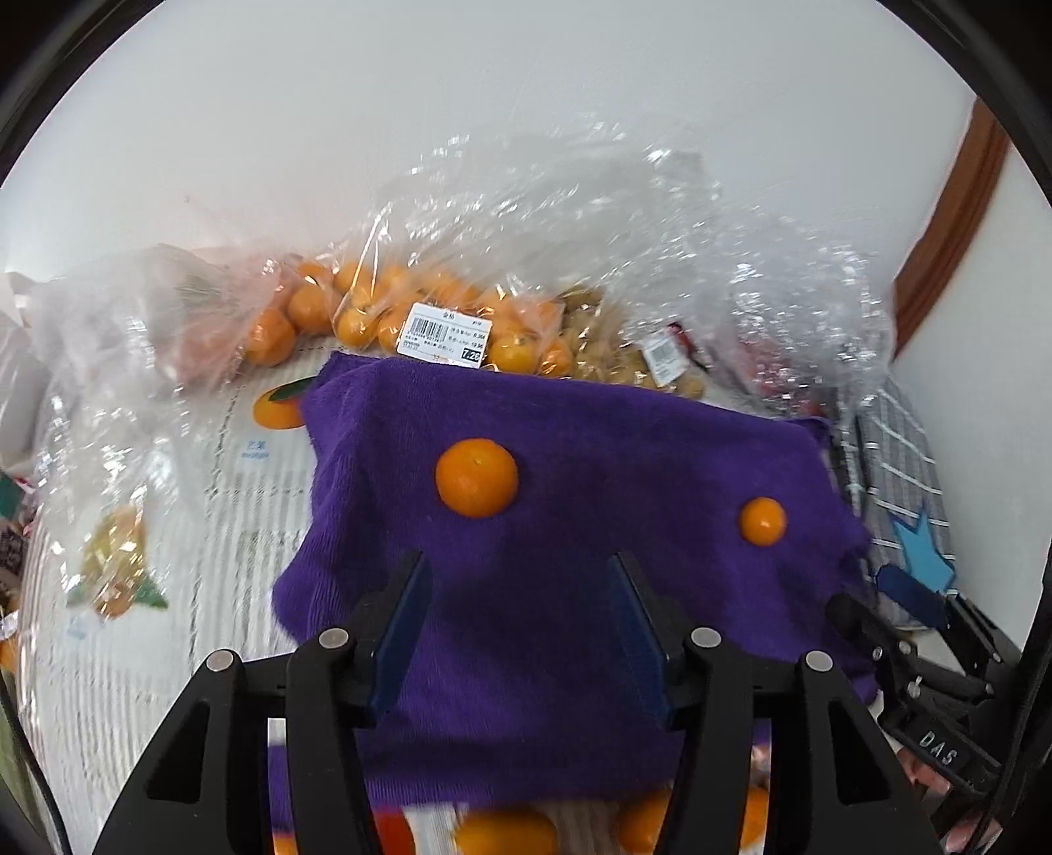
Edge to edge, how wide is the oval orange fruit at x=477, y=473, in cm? about 4.0 cm
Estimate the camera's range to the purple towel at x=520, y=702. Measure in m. about 0.158 m
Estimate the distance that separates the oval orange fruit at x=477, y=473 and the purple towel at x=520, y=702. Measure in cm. about 10.9 cm
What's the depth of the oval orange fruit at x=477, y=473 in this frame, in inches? about 7.5 in
